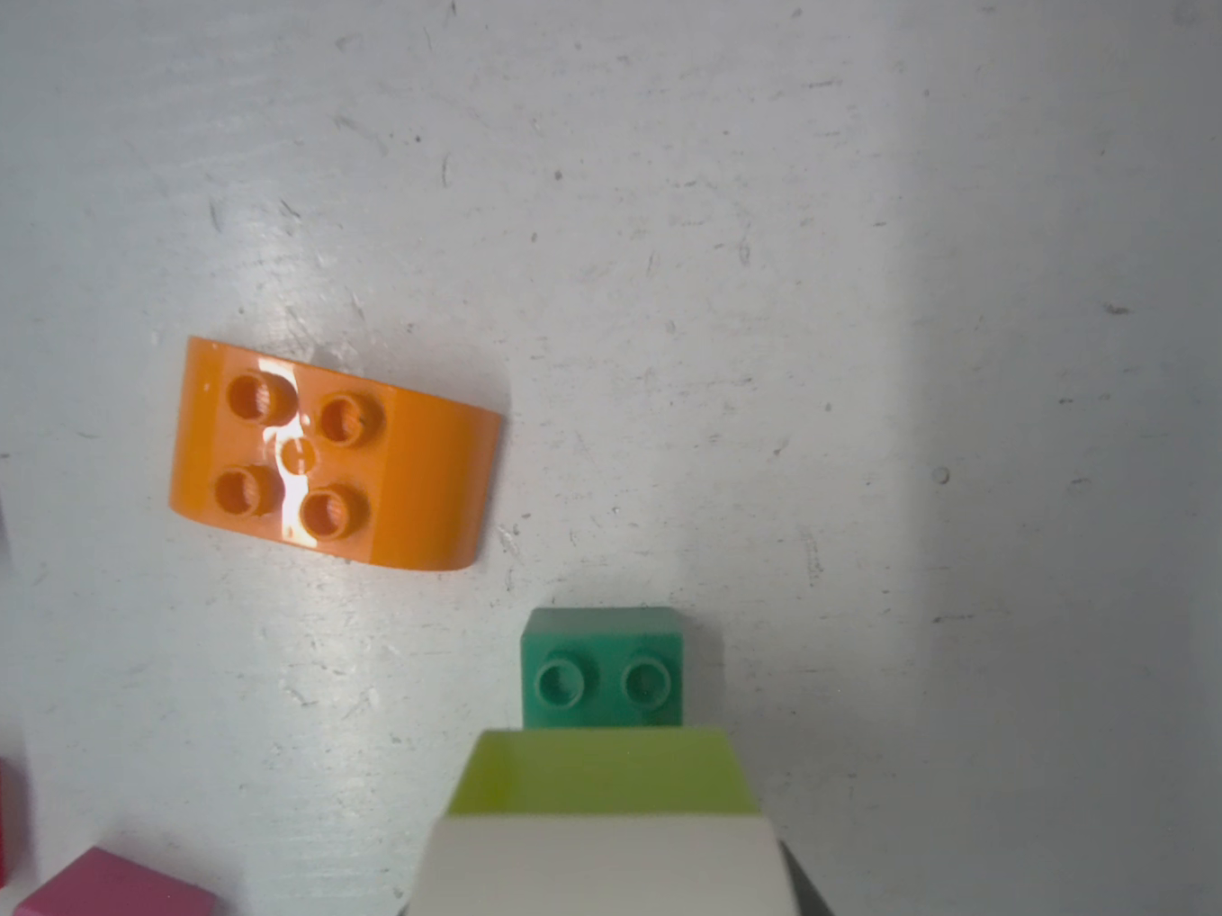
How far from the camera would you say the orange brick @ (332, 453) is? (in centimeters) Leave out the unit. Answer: 11.4
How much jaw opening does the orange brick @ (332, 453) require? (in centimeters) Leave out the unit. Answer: 3.2
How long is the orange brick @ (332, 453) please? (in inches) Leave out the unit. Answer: 2.4
